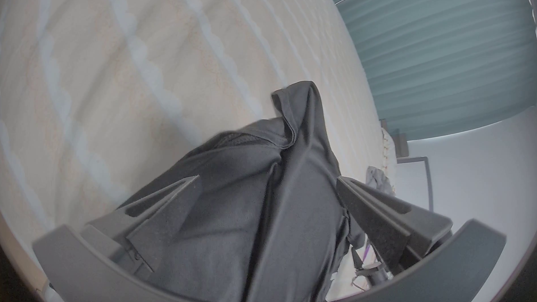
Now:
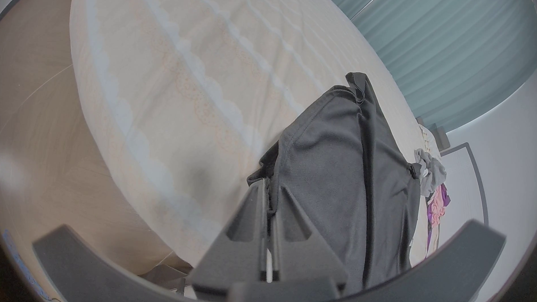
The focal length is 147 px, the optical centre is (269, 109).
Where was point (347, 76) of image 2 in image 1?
[279, 93]
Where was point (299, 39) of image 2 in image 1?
[185, 29]
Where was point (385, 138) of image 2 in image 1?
[319, 186]
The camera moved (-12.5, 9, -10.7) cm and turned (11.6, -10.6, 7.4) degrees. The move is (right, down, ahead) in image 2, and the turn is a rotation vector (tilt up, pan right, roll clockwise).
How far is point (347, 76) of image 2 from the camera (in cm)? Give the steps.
In image 1: (279, 93)
Lens distortion: too large to triangulate
Estimated depth ~ 30.6 cm
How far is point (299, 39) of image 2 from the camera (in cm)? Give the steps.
In image 1: (185, 29)
Lens distortion: too large to triangulate
Estimated depth ~ 26.1 cm
